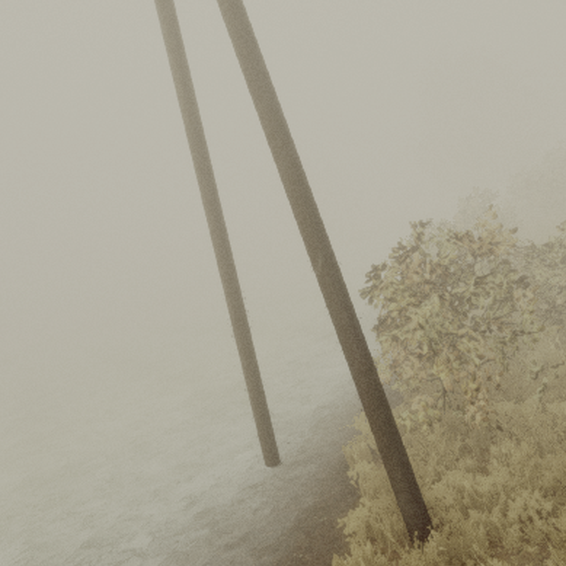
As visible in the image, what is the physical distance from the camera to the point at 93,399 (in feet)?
69.6

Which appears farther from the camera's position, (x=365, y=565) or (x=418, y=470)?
(x=418, y=470)

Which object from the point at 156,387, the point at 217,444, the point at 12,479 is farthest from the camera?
the point at 156,387

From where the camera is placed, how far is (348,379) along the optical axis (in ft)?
37.8

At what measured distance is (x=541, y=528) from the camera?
15.0 ft

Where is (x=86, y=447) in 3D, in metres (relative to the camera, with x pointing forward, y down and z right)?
(14.00, 4.96, -5.86)

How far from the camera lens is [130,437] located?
530 inches

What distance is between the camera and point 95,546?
7.86 m

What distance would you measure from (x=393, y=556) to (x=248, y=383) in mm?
3459

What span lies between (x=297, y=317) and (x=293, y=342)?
526 centimetres

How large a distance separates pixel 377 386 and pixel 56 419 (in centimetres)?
1867

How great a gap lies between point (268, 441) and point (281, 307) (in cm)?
2134

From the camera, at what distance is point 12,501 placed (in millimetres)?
11616

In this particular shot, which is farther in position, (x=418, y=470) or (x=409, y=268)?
(x=409, y=268)

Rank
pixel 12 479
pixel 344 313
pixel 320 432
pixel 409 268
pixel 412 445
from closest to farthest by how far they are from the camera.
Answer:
pixel 344 313, pixel 412 445, pixel 409 268, pixel 320 432, pixel 12 479

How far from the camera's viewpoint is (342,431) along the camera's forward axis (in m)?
8.70

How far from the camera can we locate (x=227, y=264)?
7.00 metres

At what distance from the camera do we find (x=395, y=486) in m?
4.94

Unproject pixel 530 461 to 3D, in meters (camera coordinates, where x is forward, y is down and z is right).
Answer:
(5.02, 2.00, 2.76)
